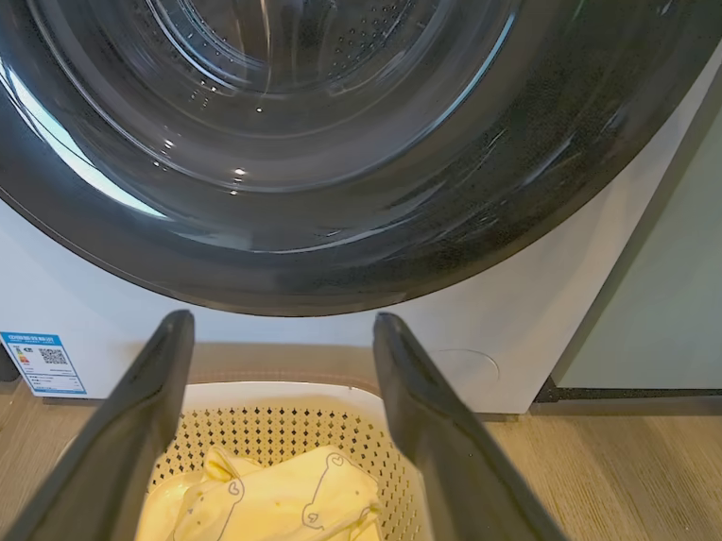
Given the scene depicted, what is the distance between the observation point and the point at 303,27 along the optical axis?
0.292m

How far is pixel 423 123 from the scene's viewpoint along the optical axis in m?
0.327

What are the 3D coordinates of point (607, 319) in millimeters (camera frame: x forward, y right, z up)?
(473, 227, -46)

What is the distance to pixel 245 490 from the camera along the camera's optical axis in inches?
14.26

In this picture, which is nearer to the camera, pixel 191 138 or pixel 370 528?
pixel 191 138

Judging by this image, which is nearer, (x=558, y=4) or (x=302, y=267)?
(x=558, y=4)

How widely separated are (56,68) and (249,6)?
136 millimetres

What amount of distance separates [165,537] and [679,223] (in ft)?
1.692

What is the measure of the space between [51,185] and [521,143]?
0.316m

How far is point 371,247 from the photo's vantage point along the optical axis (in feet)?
1.132

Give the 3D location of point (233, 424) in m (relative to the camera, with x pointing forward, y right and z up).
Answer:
(0.447, -0.124, -0.153)

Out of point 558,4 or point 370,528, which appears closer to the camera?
point 558,4

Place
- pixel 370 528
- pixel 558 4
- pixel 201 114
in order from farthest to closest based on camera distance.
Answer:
1. pixel 370 528
2. pixel 201 114
3. pixel 558 4

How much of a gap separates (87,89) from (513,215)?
0.302 meters

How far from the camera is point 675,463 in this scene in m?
0.584

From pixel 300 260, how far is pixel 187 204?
0.306 feet

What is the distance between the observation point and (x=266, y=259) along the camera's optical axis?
0.348 metres

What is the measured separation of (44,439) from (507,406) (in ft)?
1.796

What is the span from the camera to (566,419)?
23.97 inches

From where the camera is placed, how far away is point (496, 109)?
29.6 centimetres

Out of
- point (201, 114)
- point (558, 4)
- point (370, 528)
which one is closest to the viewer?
point (558, 4)

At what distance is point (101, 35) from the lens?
27.7 centimetres

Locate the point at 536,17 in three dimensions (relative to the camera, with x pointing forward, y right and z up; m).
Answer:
(0.267, 0.096, 0.140)
